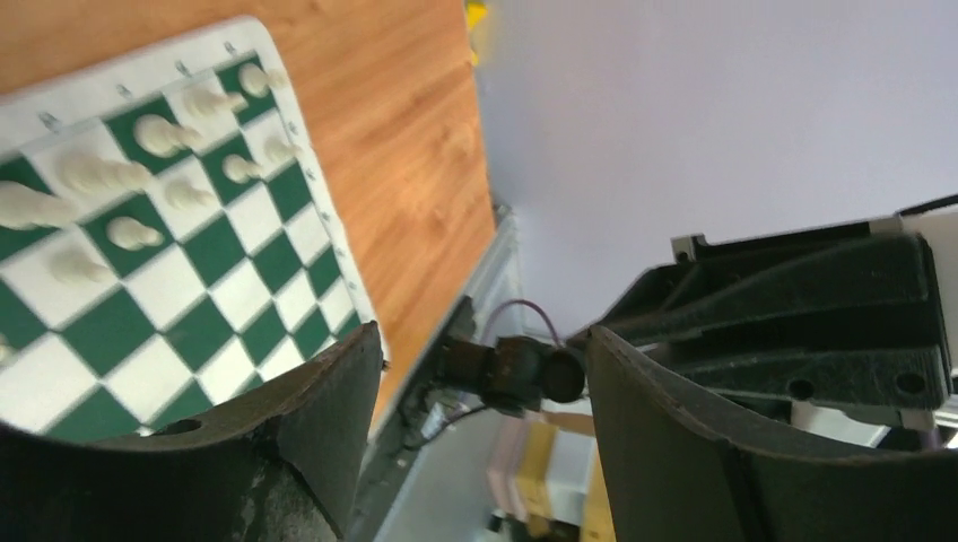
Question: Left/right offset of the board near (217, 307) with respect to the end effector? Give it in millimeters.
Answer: With respect to the gripper tips, the lateral displacement of the board near (217, 307) is 172 millimeters left.

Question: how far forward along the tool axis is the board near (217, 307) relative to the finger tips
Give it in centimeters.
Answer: Along the gripper's pointing direction, the board near (217, 307) lies ahead of the fingertips by 9.9 centimeters.

